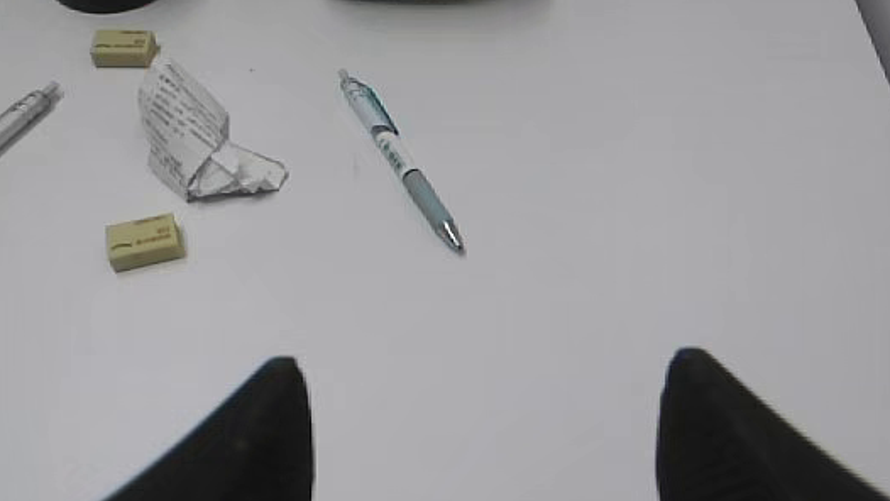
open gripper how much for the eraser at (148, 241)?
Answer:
~0.022 meters
